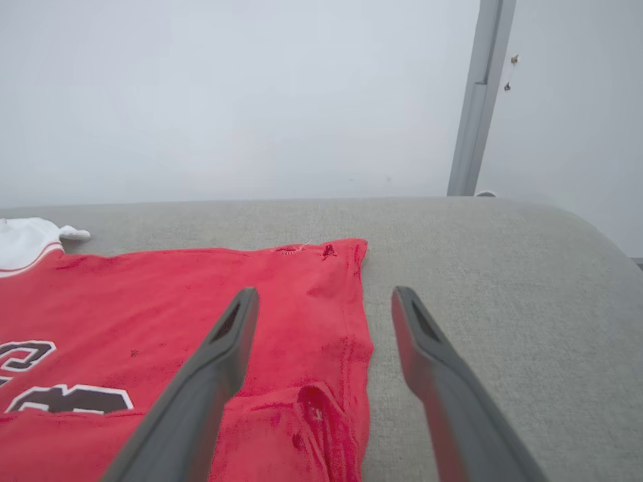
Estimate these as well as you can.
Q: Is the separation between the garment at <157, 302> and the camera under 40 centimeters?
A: Yes.
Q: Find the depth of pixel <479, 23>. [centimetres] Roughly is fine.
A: It's roughly 44 centimeters from the lens.
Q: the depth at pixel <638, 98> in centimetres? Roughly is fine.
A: Roughly 51 centimeters from the viewpoint.
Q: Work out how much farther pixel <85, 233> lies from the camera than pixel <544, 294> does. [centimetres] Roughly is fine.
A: Looks like 9 centimeters.
